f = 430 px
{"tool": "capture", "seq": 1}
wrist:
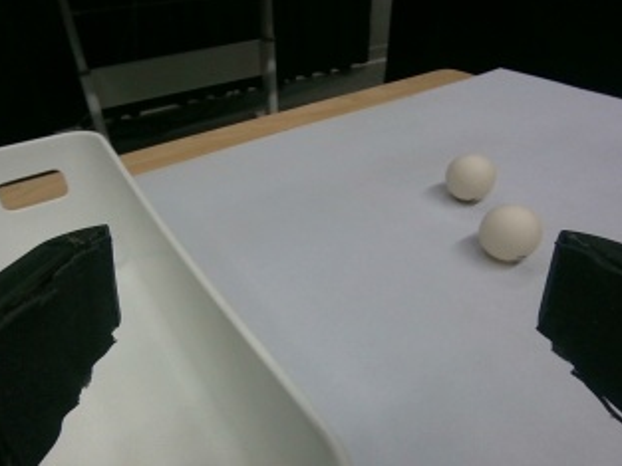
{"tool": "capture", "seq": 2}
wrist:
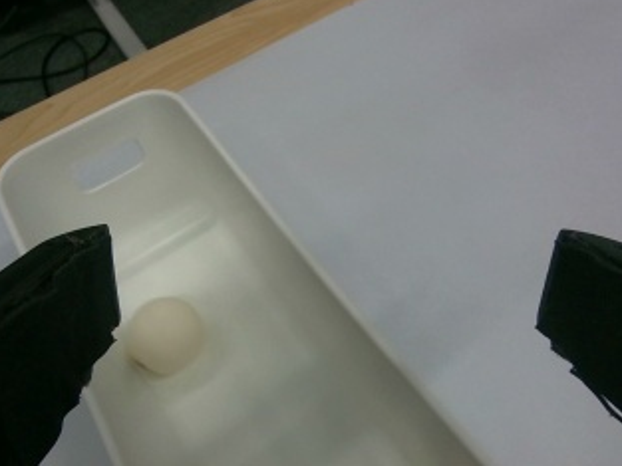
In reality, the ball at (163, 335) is 4 centimeters wide.
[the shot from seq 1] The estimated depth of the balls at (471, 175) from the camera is 35 centimeters.
